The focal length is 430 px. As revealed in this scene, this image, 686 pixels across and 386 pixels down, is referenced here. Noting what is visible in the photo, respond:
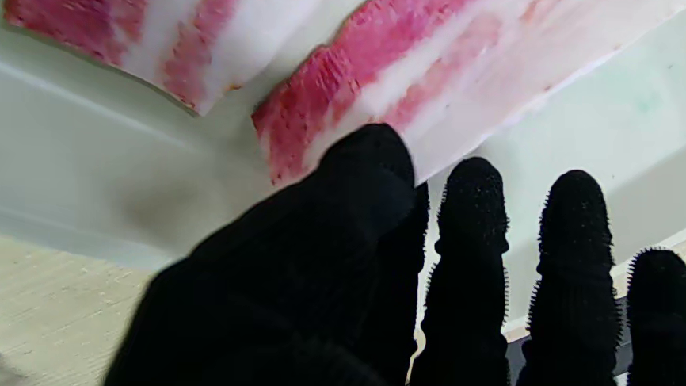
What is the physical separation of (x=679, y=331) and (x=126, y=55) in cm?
16.8

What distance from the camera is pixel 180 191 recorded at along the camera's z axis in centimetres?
16.9

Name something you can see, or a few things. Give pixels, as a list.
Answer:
- bacon slice (531,10)

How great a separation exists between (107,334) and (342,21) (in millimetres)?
240

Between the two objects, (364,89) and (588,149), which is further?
(588,149)

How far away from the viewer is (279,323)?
0.213 ft

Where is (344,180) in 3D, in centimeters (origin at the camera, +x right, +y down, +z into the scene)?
(0.1, -0.2, 8.2)

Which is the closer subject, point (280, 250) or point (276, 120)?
point (280, 250)

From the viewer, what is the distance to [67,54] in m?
0.14

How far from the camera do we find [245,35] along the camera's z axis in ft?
0.42

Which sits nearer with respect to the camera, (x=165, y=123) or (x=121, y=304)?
(x=165, y=123)

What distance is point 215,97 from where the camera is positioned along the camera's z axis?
14.3 cm

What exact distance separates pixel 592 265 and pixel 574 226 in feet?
0.04

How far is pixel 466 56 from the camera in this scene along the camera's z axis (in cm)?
12.1

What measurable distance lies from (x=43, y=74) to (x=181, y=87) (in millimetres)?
38

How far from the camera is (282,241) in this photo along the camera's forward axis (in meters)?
0.07

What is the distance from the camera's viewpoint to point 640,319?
10.7 centimetres

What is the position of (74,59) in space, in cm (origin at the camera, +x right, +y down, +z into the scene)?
(-7.6, -3.9, 13.8)
